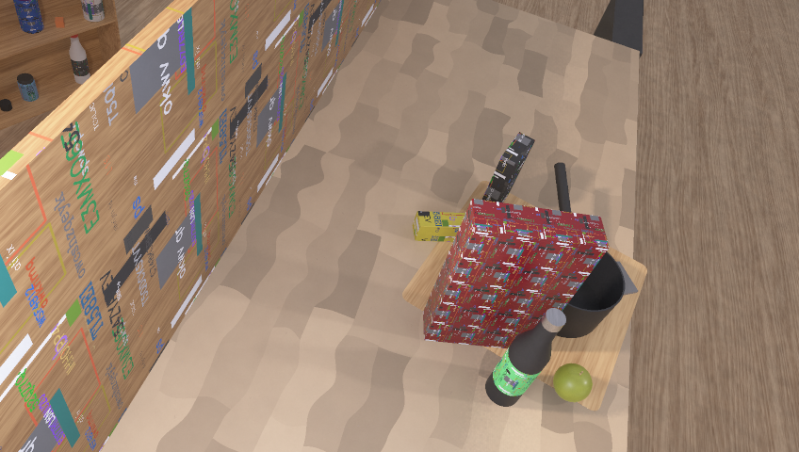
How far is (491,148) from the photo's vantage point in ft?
4.777

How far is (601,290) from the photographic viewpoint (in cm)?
121.4

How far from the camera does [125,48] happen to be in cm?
61.3

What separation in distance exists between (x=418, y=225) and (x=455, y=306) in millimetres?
240

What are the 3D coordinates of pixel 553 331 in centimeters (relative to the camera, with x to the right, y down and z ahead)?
(21.6, 14.9, 89.1)

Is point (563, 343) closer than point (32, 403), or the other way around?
point (32, 403)

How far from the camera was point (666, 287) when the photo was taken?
102.17 inches

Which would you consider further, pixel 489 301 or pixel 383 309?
pixel 383 309

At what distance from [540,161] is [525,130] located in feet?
0.344

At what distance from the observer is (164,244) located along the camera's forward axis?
837 millimetres

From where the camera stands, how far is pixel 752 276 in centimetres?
274.3

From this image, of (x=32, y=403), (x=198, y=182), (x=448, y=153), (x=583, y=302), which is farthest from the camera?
(x=448, y=153)

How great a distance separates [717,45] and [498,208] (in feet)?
12.550

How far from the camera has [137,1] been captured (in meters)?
3.090

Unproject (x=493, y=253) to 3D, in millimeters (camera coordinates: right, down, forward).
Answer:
(134, 40, 907)

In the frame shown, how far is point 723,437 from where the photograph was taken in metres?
2.196

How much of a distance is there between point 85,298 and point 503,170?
779 mm
